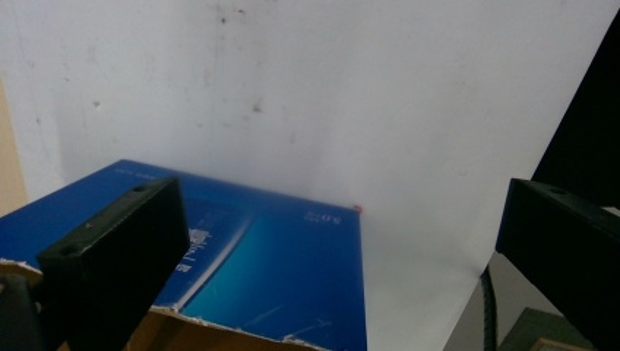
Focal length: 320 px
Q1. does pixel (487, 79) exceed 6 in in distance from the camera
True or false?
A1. true

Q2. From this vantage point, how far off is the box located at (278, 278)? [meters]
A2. around 0.210 m

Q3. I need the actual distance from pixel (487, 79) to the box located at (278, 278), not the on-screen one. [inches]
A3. around 8.9 in

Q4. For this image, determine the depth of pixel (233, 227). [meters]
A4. around 0.249 m

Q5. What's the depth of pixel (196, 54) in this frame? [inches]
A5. around 10.7 in

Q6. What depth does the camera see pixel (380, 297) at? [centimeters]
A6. around 35.9 cm

